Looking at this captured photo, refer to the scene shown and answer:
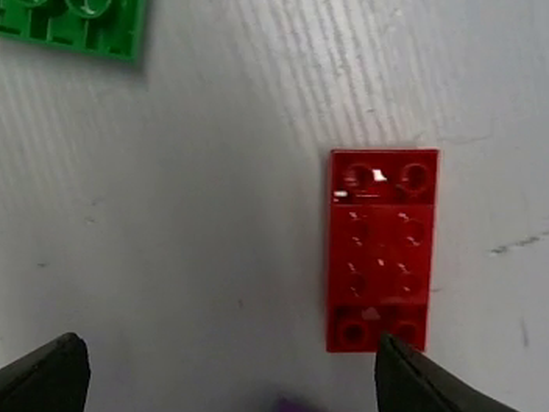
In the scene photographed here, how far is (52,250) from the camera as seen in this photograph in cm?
20.4

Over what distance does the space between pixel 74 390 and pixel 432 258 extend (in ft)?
0.362

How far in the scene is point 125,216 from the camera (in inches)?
7.98

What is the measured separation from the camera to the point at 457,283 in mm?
207

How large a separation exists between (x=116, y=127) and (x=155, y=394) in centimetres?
9.4

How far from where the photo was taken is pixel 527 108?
0.198m

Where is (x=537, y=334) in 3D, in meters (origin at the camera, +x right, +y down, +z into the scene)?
(0.091, 0.045, 0.210)

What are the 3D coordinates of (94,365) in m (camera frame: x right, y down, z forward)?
(-0.064, 0.057, 0.211)

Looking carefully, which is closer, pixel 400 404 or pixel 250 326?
pixel 400 404

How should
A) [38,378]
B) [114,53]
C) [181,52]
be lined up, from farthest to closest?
[181,52]
[114,53]
[38,378]

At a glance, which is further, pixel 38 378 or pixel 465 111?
pixel 465 111

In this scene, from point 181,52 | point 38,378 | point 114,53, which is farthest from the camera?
point 181,52

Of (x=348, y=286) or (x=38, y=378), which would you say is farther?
(x=348, y=286)

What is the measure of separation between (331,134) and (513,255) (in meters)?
0.073

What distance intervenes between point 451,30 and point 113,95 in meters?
0.107

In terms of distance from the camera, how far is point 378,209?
0.184 metres

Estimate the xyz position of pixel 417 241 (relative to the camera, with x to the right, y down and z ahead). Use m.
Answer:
(0.043, 0.011, 0.184)

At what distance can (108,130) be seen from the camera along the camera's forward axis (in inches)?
7.82

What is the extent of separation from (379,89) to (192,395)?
0.122m

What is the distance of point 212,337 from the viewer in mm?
209

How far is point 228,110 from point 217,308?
0.217 feet

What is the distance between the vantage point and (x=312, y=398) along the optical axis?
213mm

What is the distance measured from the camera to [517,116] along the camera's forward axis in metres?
0.199
